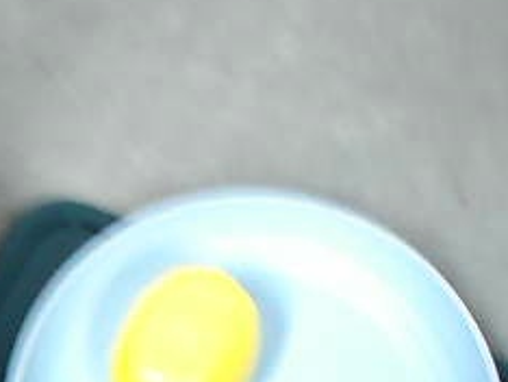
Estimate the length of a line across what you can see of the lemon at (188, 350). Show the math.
Real size ≈ 5.8 cm
Edge pixels: (113, 350), (259, 350)
Size in the image = 259 − 113 = 146 px
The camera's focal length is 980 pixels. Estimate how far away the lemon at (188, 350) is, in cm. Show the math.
Distance from the camera = focal length × real size / size in the image = 980 × 5.8 / 146 = 38.9 cm
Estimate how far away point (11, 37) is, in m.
0.541
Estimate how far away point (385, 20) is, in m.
0.528
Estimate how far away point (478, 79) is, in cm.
50.5
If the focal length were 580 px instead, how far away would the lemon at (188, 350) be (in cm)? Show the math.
Distance from the camera = focal length × real size / size in the image = 580 × 5.8 / 146 = 23.0 cm
